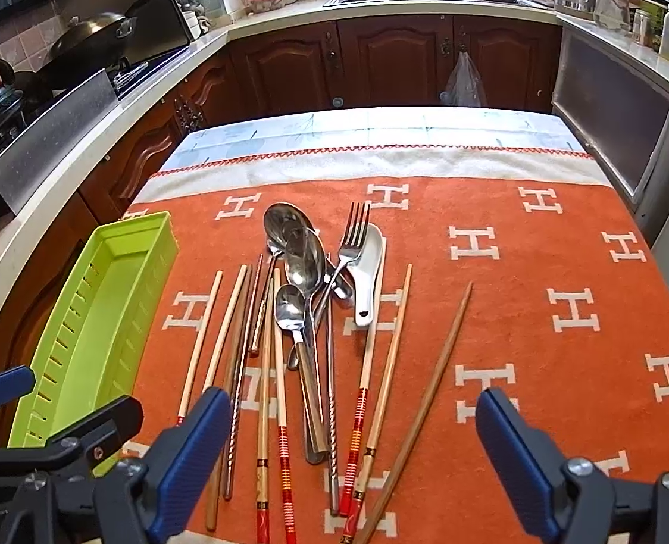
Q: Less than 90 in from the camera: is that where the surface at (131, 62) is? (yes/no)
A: yes
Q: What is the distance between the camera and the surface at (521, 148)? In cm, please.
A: 42.7 cm
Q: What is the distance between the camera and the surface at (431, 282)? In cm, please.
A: 30.6 cm
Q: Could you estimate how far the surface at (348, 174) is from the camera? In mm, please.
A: 429 mm
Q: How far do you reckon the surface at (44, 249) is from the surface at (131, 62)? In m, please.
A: 0.866 m
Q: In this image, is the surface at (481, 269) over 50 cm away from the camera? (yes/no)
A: no
